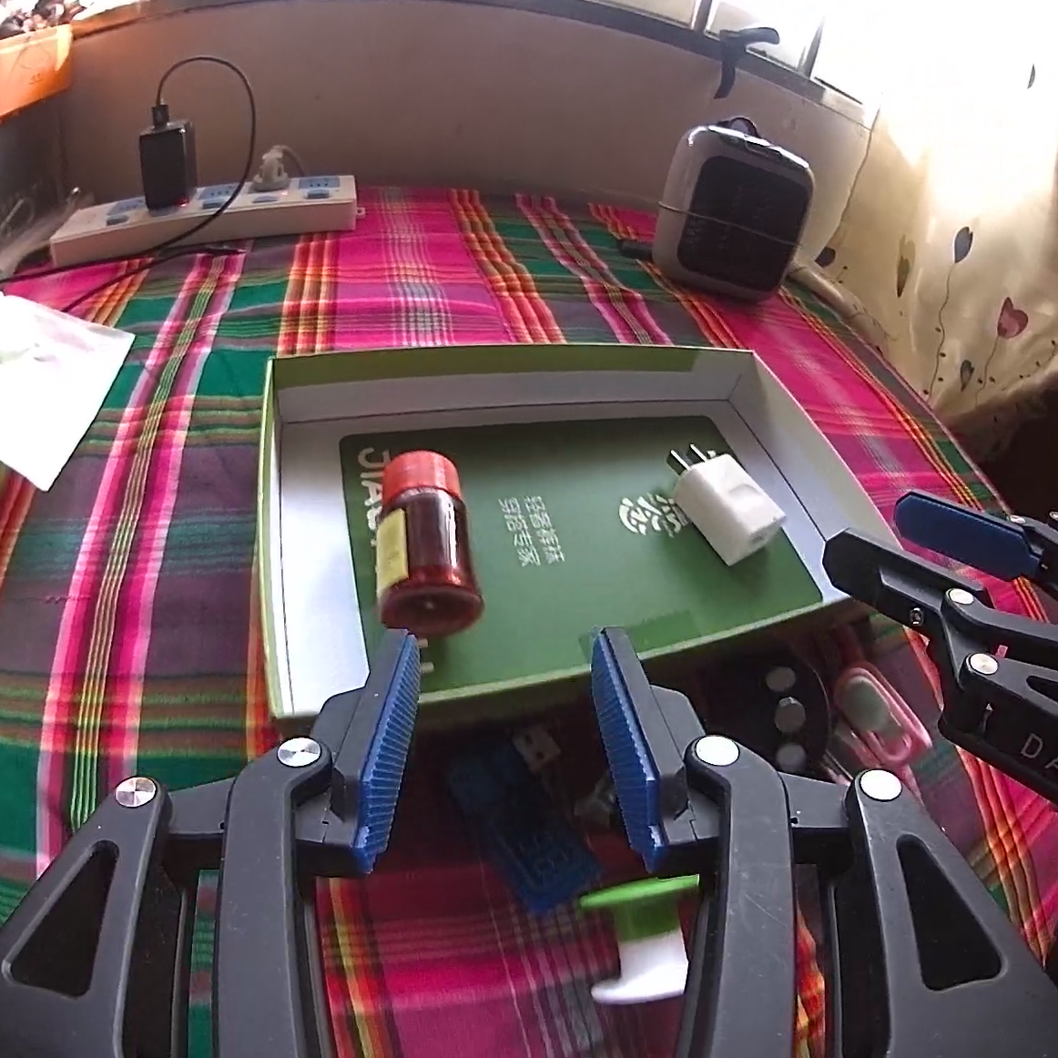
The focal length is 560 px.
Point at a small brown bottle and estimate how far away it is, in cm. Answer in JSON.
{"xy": [426, 544], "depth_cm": 15.0}
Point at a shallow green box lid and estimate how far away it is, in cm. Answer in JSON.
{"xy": [285, 537], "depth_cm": 19.1}
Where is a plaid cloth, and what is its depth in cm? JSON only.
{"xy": [46, 609], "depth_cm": 15.3}
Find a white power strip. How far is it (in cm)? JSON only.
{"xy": [283, 212], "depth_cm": 35.5}
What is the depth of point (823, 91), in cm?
43.6
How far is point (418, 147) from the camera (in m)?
0.481
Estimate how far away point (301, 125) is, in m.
0.445
